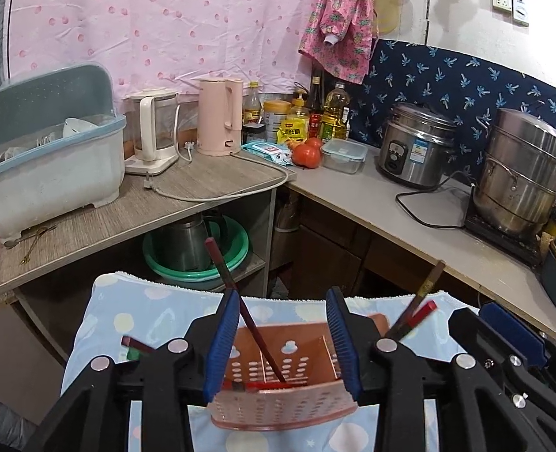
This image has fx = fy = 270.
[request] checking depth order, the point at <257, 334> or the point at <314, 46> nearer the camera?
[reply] The point at <257, 334> is closer to the camera.
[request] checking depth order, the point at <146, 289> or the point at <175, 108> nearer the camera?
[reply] The point at <146, 289> is closer to the camera.
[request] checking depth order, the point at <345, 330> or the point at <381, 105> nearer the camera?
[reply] The point at <345, 330> is closer to the camera.
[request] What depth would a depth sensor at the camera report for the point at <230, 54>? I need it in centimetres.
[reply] About 81.7 centimetres from the camera.
